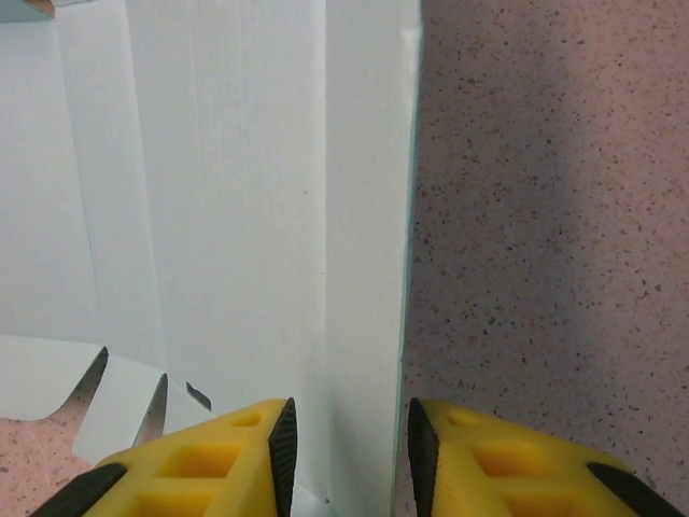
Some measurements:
Input: what is distance of pixel (398, 374) to the camera
A. 49 mm
B. 72 mm
Output: B. 72 mm
Input: What's the length of the vector from pixel (446, 407) to pixel (331, 456)?
A. 33 mm
B. 52 mm
C. 83 mm
D. 131 mm
Output: A. 33 mm
Input: From the camera, how far is pixel (510, 23)?
A. 181 mm
B. 283 mm
C. 442 mm
Output: B. 283 mm
Input: Give the depth of pixel (331, 456) relative to the camera.
A. 208 mm
B. 99 mm
C. 438 mm
Output: B. 99 mm
Input: is pixel (114, 235) nearer to camera compared to pixel (446, 407)
A. Yes
B. No
Output: B. No
Input: Looking at this photo, would you say pixel (561, 209) is nearer to the camera than pixel (107, 79)?
A. Yes
B. No
Output: B. No
